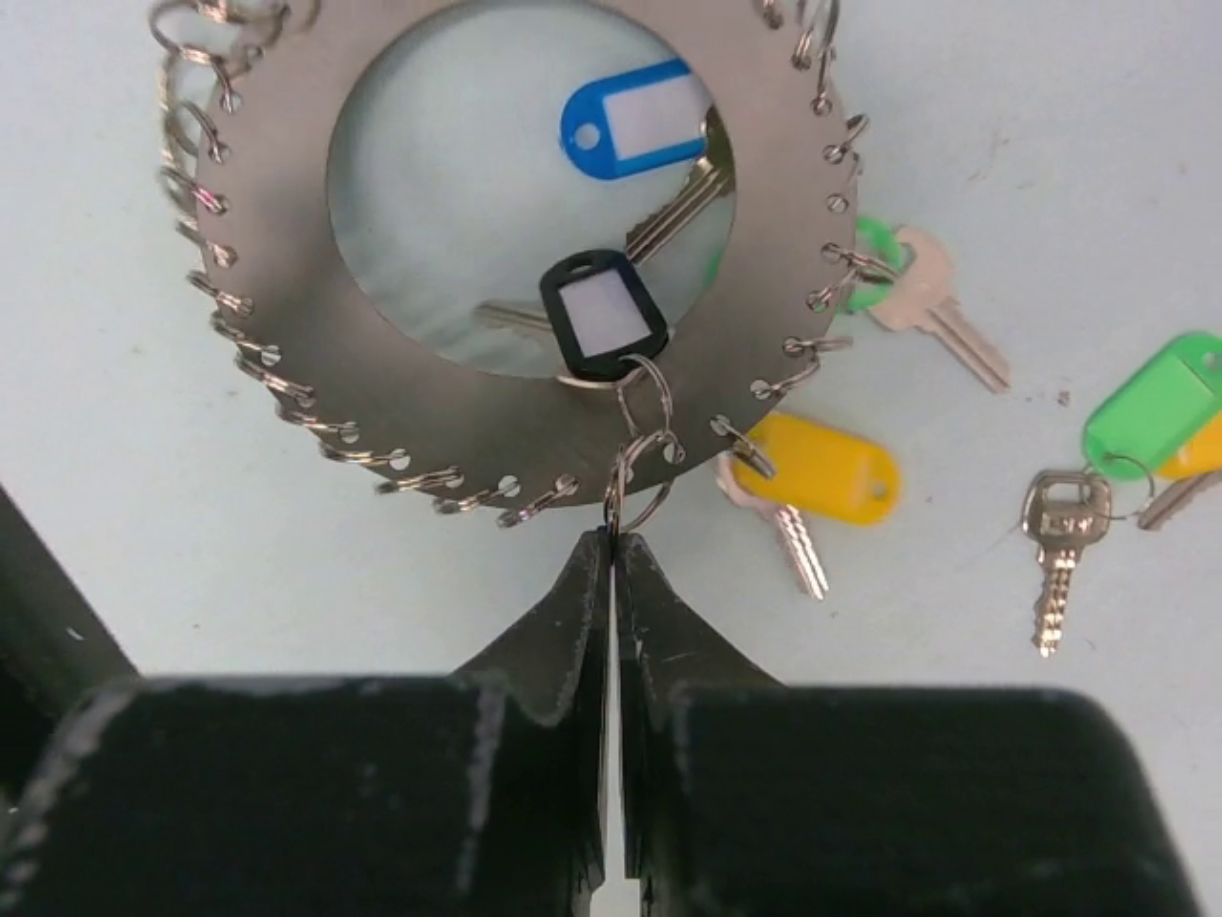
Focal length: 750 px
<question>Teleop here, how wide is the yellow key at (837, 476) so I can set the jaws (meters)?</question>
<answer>0.022 m</answer>
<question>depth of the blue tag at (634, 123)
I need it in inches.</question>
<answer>6.8 in</answer>
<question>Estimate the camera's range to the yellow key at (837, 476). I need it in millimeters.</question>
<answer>193 mm</answer>
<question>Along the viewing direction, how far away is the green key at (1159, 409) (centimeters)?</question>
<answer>20.5 cm</answer>
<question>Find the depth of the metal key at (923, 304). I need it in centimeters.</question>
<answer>19.5 cm</answer>
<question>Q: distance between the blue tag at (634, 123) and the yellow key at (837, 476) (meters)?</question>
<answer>0.100 m</answer>
